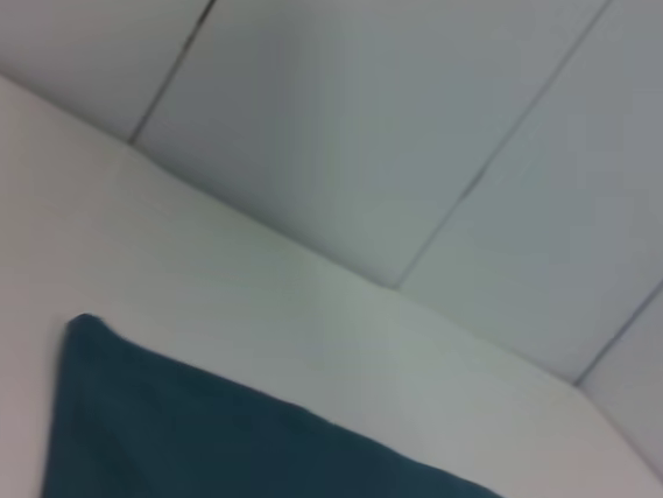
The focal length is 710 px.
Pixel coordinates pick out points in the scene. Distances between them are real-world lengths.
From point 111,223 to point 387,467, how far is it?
0.992 ft

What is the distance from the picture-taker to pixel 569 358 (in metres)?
1.10

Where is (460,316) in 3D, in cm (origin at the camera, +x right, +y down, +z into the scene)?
(18.3, 9.6, 100.6)

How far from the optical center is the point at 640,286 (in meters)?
1.07

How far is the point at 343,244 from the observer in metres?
0.92

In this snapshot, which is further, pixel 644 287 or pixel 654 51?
pixel 644 287

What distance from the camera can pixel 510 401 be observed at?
0.85 m

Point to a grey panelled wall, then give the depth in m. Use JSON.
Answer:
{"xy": [428, 105], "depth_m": 0.865}

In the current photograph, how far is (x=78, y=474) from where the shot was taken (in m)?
0.34

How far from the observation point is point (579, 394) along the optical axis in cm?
108.2

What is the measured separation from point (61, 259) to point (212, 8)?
14.99 inches

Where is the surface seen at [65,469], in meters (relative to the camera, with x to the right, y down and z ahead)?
(-0.125, 0.104, 0.337)

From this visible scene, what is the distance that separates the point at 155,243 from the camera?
62.4 centimetres

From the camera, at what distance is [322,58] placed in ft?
2.67

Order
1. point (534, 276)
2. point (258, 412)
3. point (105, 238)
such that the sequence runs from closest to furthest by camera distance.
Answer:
point (258, 412)
point (105, 238)
point (534, 276)

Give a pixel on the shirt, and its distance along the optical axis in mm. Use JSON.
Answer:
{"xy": [196, 456], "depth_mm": 403}

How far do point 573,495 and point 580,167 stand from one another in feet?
1.43

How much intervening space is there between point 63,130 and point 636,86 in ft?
2.29

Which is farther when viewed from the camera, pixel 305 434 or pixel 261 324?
pixel 261 324
